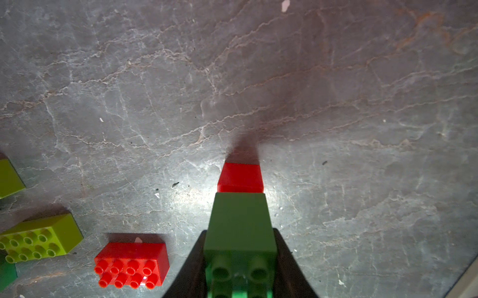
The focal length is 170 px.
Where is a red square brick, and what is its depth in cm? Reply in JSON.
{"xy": [240, 178], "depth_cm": 12.7}
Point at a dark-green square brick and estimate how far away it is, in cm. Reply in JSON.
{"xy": [240, 219], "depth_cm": 8.8}
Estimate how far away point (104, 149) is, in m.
0.155
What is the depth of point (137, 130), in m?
0.148
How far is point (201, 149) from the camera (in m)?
0.149
